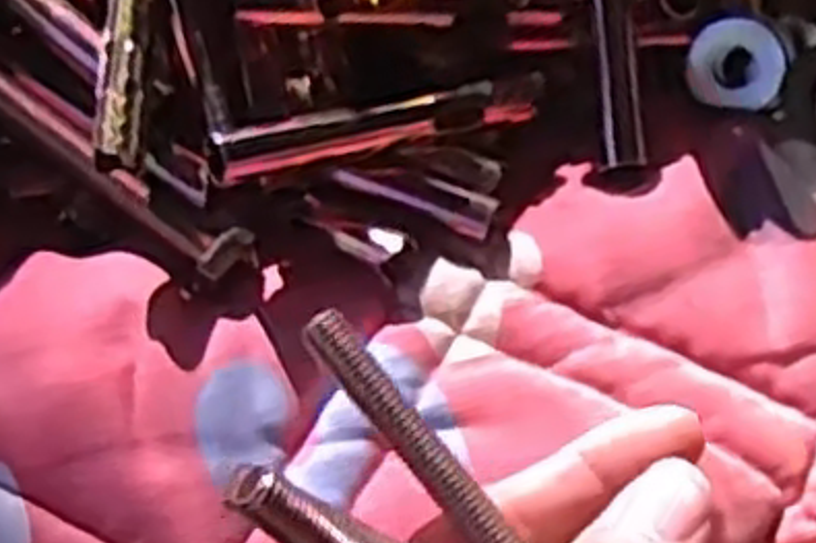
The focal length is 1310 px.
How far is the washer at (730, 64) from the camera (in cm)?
33.0
